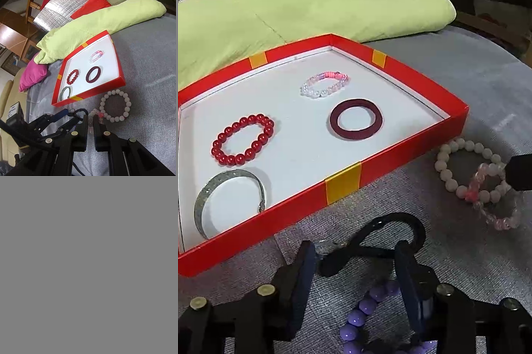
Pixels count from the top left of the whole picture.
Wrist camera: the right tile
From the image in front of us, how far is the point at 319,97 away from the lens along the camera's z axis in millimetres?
234

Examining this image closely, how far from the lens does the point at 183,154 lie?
0.640 feet

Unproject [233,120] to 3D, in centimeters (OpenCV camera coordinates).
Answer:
(-13.2, -6.3, 22.1)

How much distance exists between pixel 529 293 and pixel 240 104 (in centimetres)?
33.0

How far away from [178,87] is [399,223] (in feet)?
1.197

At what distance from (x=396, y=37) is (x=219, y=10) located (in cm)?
33.4

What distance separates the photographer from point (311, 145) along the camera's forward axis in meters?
0.187

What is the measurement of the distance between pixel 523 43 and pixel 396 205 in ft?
2.572

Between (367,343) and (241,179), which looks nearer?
(367,343)

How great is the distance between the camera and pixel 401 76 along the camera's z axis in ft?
0.774

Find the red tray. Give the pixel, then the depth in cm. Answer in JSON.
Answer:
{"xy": [341, 185], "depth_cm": 14.6}

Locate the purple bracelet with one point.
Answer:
(379, 328)

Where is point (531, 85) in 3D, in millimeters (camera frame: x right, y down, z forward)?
(320, -170, 303)

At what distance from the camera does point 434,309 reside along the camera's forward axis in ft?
0.223

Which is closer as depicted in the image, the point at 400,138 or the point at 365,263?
the point at 365,263

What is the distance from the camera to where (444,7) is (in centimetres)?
38.6

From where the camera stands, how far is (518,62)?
385 mm

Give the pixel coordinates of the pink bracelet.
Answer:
[495, 200]

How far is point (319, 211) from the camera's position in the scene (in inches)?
6.03

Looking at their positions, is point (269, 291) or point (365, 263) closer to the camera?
point (269, 291)
